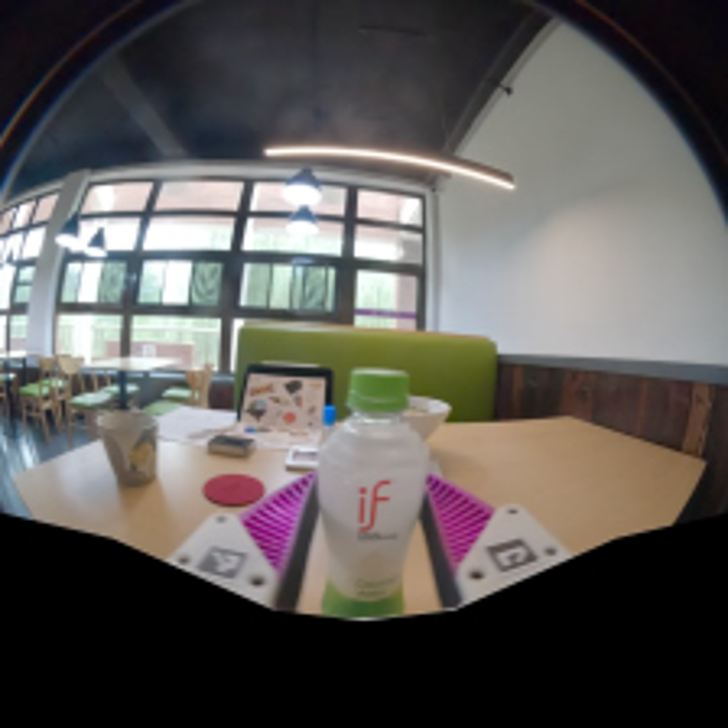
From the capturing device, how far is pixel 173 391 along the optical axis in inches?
94.15

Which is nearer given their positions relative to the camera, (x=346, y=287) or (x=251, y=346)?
(x=251, y=346)

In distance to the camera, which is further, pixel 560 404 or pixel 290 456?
pixel 560 404

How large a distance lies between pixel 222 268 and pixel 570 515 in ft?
11.386

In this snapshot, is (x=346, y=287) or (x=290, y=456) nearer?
(x=290, y=456)

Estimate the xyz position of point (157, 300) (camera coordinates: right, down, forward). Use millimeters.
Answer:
(-2474, -747, 2671)

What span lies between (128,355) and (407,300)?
11.736 ft

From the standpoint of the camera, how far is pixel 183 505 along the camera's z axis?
26.0cm

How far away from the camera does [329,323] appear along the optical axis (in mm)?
3176

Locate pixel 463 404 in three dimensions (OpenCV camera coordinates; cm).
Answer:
(48.9, 20.6, 134.4)

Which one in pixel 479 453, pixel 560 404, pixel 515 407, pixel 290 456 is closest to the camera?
pixel 290 456

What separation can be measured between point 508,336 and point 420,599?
1844 mm

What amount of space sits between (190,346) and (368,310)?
7.050ft

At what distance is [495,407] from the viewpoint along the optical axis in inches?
54.27

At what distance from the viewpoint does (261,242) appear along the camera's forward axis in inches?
115.69

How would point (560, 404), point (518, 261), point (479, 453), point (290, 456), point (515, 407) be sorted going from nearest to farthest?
point (290, 456)
point (479, 453)
point (560, 404)
point (515, 407)
point (518, 261)

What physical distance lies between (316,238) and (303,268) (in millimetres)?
394

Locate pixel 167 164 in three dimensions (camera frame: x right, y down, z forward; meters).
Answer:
(-2.437, -2.459, 2.120)

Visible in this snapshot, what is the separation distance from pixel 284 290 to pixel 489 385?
8.109 ft

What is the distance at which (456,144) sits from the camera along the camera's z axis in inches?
83.32

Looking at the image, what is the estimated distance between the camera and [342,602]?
132 millimetres

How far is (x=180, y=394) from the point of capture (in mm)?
2219

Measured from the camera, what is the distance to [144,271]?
256.7cm
